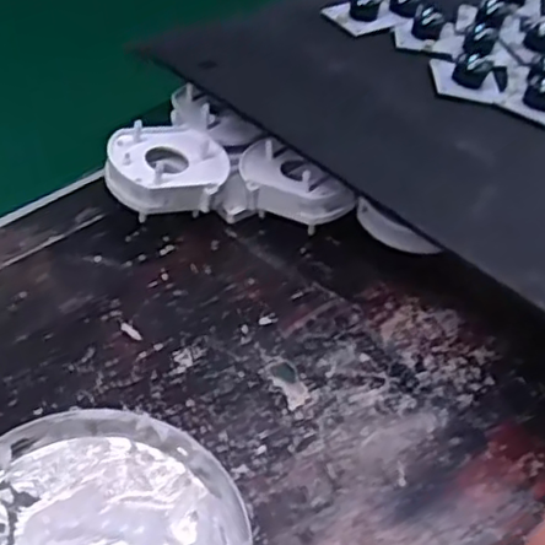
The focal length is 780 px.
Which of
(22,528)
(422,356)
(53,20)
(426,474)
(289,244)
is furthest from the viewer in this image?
(53,20)

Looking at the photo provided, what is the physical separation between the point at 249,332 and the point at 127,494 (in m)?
0.116

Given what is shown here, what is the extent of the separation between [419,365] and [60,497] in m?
0.194

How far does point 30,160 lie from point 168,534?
0.736m

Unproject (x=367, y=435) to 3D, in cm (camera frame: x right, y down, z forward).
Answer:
(4.5, 7.8, 37.4)

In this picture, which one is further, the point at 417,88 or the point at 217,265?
the point at 417,88

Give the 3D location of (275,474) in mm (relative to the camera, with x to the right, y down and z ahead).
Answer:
(1, 92, 354)

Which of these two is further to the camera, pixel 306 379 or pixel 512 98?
pixel 512 98

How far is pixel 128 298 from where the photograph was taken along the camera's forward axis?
1.382 feet

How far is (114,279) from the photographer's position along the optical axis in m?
0.433

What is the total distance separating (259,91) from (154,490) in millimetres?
248

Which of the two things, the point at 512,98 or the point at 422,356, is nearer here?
the point at 422,356

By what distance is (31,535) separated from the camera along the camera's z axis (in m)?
0.311

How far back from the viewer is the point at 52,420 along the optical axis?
347 millimetres

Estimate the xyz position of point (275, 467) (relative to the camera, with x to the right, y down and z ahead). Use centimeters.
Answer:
(0.1, 9.0, 35.8)

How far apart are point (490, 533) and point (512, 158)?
22.2 cm

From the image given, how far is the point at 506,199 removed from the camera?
0.439 metres

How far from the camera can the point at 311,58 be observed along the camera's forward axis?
53.2 centimetres

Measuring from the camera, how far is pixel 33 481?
1.090ft

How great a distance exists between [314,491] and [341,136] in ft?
0.657

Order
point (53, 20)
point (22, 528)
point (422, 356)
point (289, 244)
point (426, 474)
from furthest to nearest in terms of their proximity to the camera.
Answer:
point (53, 20), point (289, 244), point (422, 356), point (426, 474), point (22, 528)

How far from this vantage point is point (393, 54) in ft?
1.832

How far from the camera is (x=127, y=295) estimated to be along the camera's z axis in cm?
42.3
